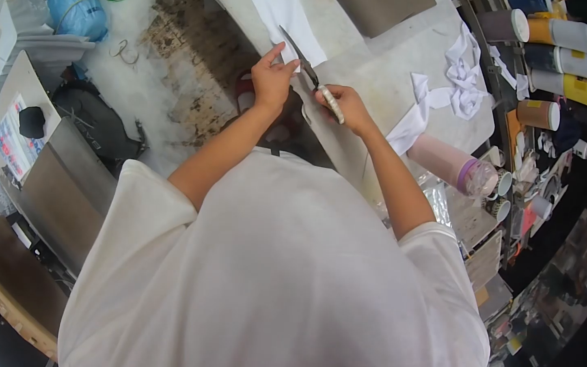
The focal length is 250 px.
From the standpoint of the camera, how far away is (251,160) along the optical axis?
1.349 ft

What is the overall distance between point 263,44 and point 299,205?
35.1 centimetres

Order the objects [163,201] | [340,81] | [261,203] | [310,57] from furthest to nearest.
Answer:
[340,81]
[310,57]
[261,203]
[163,201]

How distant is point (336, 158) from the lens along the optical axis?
59.8 cm

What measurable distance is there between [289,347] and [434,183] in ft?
2.216

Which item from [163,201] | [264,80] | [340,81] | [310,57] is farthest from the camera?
[340,81]

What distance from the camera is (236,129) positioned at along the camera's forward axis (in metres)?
0.386

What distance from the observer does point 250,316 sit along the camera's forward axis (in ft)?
0.563

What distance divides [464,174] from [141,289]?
0.523 metres

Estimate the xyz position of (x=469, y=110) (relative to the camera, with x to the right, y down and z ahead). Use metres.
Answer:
(0.518, -0.201, 0.575)

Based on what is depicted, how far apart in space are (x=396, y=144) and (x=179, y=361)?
24.15 inches

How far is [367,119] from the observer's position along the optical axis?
18.00 inches

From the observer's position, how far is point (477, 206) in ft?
2.454

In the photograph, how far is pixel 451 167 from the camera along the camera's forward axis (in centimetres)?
44.2

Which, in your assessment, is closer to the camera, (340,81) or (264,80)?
(264,80)

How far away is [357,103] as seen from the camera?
0.456 meters

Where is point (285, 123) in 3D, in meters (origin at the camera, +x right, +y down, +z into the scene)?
(-0.038, -0.300, 1.235)

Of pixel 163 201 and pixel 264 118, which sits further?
pixel 264 118

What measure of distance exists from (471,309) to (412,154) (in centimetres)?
45.5

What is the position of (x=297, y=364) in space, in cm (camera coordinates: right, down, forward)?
(0.6, 13.0, 14.6)

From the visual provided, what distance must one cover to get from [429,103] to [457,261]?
0.419m

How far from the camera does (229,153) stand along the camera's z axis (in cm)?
37.3

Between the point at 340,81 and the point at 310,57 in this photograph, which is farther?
the point at 340,81
